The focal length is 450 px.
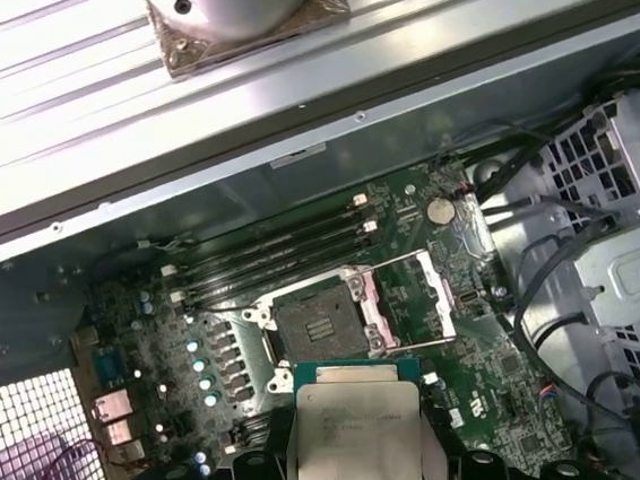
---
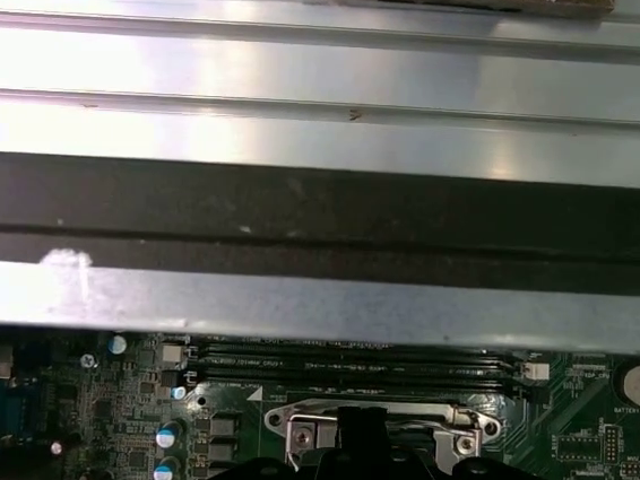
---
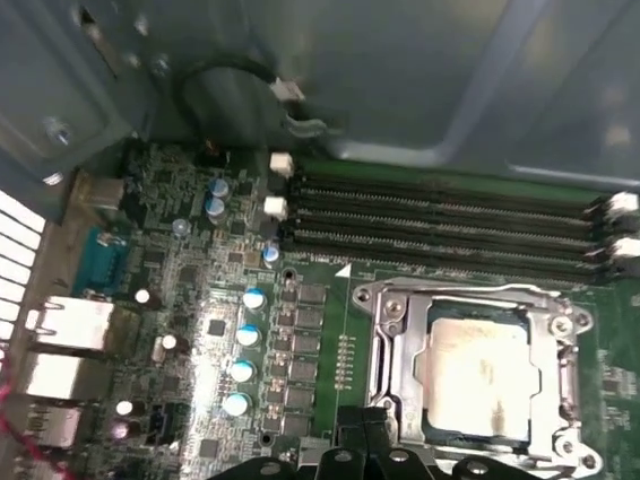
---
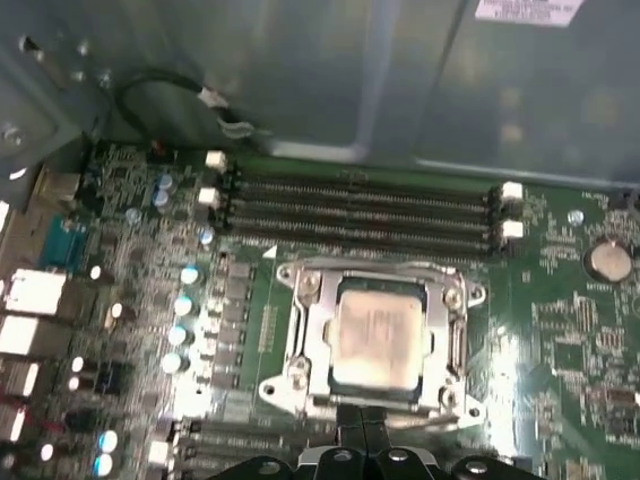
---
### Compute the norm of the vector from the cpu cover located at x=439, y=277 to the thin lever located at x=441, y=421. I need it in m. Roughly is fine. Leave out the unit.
0.07

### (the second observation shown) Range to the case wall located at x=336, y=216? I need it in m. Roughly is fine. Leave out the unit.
0.05

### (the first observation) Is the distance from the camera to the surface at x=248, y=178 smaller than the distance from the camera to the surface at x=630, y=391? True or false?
True

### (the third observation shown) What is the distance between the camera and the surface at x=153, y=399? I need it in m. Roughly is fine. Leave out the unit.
0.17

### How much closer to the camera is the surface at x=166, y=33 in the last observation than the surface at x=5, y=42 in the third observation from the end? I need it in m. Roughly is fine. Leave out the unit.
0.06

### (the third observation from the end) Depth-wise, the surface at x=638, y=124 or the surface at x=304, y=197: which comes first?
surface at x=304, y=197

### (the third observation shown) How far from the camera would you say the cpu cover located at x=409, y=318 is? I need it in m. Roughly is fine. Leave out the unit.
0.18

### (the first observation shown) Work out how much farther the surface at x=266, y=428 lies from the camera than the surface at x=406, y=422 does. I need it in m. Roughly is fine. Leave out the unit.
0.17

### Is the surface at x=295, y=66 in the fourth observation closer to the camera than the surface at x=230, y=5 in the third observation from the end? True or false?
True

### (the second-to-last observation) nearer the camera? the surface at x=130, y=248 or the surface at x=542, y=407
surface at x=542, y=407

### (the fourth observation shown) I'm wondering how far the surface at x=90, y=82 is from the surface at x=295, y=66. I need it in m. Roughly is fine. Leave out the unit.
0.09

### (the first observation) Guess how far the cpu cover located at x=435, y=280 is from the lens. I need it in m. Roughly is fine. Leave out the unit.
0.33

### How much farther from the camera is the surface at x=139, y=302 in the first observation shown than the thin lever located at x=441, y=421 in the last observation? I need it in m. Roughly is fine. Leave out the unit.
0.14

